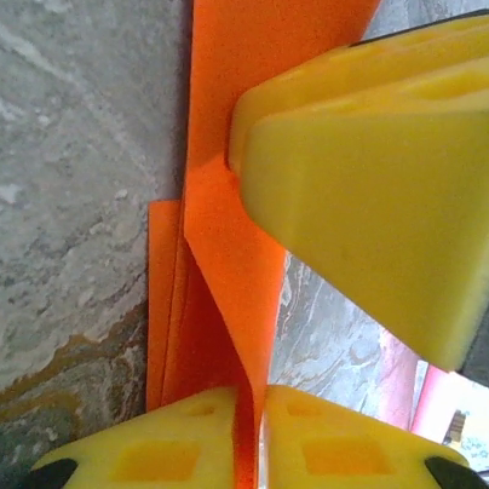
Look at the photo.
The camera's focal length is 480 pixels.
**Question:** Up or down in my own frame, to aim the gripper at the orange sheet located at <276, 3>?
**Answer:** up

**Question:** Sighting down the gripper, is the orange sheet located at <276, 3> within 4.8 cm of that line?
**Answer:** no

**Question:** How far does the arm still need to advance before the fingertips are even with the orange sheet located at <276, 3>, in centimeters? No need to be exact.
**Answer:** 3

